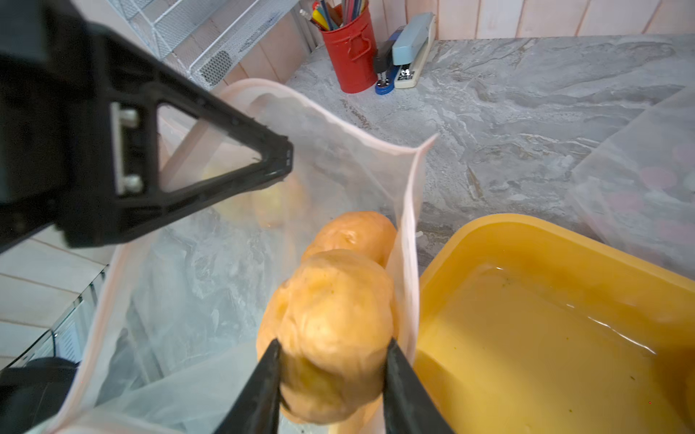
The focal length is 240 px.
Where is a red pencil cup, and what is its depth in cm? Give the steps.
Pixel: (351, 44)
Edges: (330, 57), (375, 44)
Apparent size = √((375 - 330)² + (57 - 44)²) = 47 px
True size ≈ 8.6 cm
Depth = focal length · true size / apparent size = 240 · 8.6 / 47 = 43.9 cm
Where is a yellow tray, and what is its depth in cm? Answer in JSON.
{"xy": [556, 341], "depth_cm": 20.8}
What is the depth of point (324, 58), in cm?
63.1
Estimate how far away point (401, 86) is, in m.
0.452
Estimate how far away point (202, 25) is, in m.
0.490
